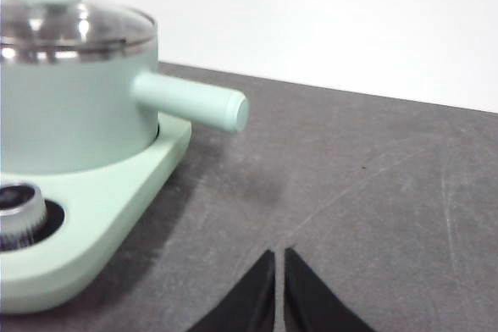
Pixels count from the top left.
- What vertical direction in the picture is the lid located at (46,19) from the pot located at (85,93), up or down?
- up
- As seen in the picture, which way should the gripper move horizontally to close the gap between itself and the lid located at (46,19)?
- left
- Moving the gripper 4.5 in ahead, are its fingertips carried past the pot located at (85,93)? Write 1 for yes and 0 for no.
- 0
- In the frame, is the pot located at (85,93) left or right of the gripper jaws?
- left
